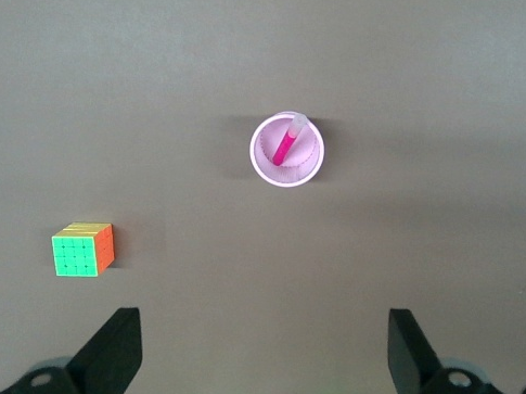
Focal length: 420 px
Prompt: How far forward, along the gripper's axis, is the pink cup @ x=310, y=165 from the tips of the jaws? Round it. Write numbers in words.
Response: Sixteen inches.

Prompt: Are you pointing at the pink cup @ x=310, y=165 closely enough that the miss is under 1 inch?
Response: No.

